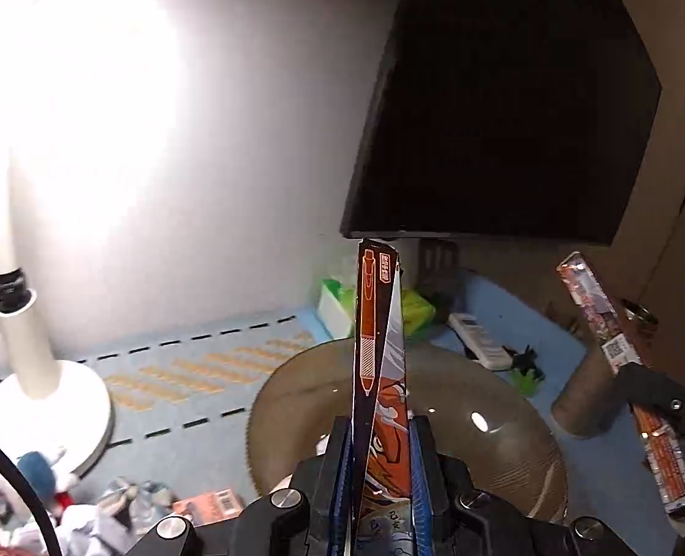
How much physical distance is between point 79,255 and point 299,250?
0.270 metres

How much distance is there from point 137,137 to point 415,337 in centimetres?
42.4

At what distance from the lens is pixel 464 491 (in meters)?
0.069

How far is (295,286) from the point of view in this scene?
506 mm

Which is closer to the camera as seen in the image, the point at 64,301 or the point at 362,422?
the point at 362,422

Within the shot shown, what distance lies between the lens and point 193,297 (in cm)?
42.7

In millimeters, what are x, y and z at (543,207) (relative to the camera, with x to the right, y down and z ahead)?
(333, -129, 565)

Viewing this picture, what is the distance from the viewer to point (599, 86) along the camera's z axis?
19.38 inches

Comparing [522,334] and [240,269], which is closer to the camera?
[240,269]

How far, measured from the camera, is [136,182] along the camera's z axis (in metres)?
0.328

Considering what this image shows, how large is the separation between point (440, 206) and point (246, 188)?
22.2 centimetres

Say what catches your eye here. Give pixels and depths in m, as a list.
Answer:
- orange pen box (378, 363): 0.116 m

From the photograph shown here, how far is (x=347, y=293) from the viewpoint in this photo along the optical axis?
18.87 inches

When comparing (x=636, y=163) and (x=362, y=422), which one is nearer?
(x=362, y=422)

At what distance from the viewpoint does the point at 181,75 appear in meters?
0.300

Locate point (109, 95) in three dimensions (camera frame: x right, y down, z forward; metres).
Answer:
(-0.216, -0.175, 0.269)

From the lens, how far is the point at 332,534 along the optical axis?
2.46 inches

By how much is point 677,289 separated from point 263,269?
2451 millimetres
